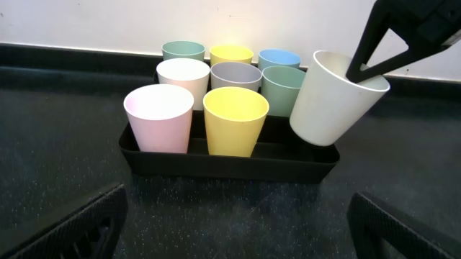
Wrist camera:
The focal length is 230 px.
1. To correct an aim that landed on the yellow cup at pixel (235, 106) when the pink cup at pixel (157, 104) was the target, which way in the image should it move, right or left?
left
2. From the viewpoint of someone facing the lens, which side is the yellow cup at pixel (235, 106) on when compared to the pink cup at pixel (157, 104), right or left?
left
